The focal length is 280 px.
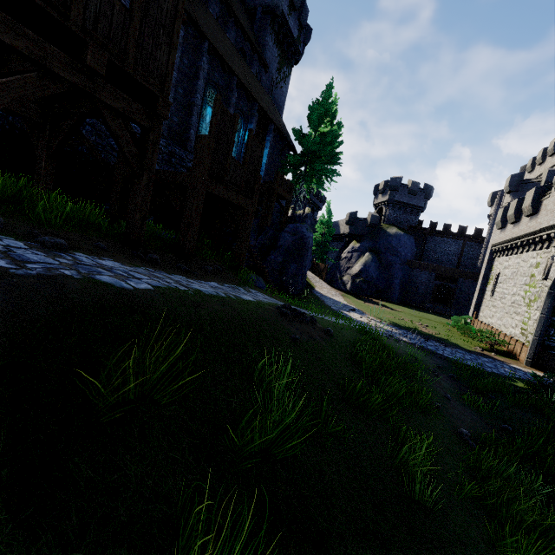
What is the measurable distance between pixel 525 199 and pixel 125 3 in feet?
86.7

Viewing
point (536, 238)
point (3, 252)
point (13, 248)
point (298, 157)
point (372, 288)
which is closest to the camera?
point (3, 252)

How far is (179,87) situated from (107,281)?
15.9 metres

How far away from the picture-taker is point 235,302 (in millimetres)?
4875

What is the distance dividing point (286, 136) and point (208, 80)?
11314 mm

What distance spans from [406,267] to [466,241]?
1154 centimetres

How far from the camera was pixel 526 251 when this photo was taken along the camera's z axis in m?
20.1

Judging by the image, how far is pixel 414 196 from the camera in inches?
1609

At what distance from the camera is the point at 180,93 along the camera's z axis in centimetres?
1488

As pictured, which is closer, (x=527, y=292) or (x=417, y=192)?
(x=527, y=292)

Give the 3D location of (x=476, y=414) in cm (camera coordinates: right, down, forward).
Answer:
(576, 398, 803)

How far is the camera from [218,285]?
6.83m

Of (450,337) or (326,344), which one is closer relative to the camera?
(326,344)

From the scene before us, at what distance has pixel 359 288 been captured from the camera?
3603 centimetres

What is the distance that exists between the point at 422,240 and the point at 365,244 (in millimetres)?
10443

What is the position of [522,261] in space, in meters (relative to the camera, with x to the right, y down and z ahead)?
(18.28, -1.20, 20.70)

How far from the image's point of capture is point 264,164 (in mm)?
23750

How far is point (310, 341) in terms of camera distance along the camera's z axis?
5.63 metres

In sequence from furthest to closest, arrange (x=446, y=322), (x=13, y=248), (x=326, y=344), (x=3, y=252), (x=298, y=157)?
1. (x=446, y=322)
2. (x=298, y=157)
3. (x=326, y=344)
4. (x=13, y=248)
5. (x=3, y=252)

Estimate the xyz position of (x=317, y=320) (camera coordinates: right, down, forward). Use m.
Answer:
(1.12, 1.20, 7.73)

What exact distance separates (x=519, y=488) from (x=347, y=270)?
34961mm

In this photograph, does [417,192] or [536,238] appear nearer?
[536,238]

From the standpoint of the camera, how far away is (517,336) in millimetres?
18625
